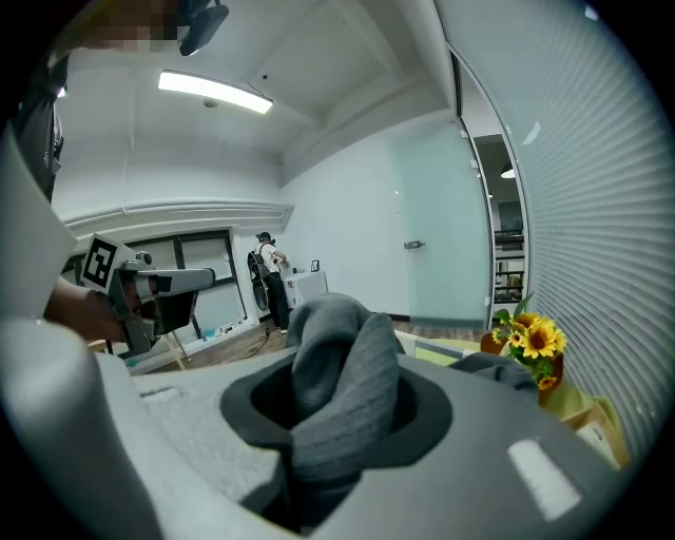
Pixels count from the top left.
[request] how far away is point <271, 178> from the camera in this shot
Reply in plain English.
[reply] Around 300 cm.
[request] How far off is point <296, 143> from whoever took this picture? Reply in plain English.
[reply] 261 cm or so.
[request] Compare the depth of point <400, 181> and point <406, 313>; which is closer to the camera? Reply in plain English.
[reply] Point <400, 181>, by the look of it.
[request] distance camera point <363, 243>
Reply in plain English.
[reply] Maybe 221 cm.
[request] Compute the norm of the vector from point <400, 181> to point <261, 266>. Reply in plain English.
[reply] The distance is about 220 cm.
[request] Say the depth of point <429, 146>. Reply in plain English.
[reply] That's 137 cm.
